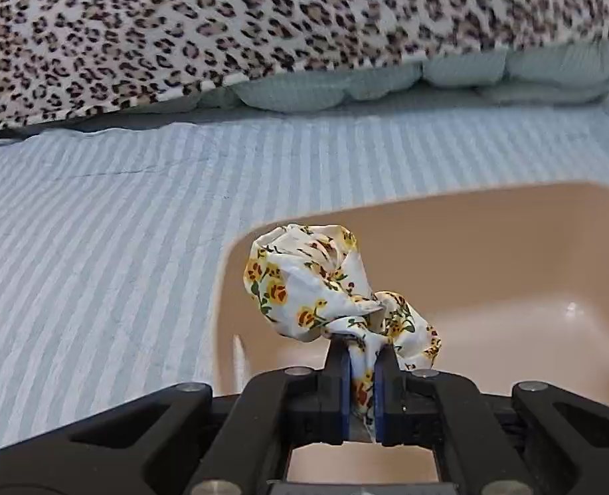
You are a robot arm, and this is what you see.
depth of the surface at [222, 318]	264 mm
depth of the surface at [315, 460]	287 mm
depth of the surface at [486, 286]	376 mm
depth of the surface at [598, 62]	684 mm
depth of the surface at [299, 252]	148 mm
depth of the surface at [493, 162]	593 mm
